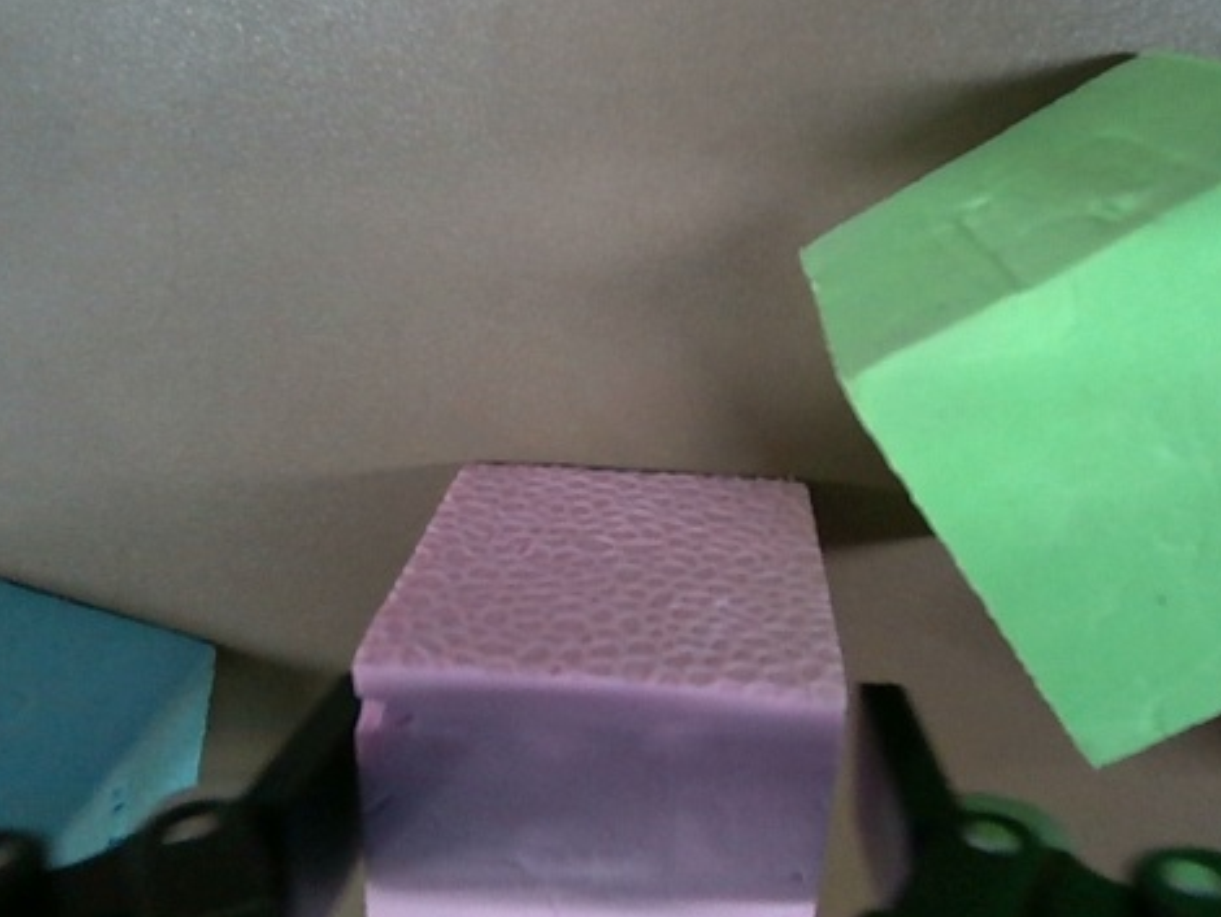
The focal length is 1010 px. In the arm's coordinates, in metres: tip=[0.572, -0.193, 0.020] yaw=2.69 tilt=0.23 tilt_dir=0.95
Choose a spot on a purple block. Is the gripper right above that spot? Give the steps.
Purple block: at (598, 671)
Going straight down, the gripper lands at: (620, 750)
Offset right in the picture ≈ 0.002 m
Offset up in the picture ≈ 0.039 m
Picture right, in the arm's axes = (cos(yaw), sin(yaw)) = (cos(2.69), sin(2.69)) = (-0.900, 0.436)
Picture up, in the arm's axes = (-sin(yaw), cos(yaw)) = (-0.436, -0.900)
Move = offset right * picture right + offset up * picture up = 0.002 * (-0.900, 0.436) + 0.039 * (-0.436, -0.900) = (-0.019, -0.034) m
Target = tip + move = (0.572, -0.193) + (-0.019, -0.034) = (0.553, -0.227) m
Distance to move = sqrt((-0.019)^2 + (-0.034)^2) = 0.039 m
Lined up (within 0.02 m)? 0.039 >= 0.02, so no
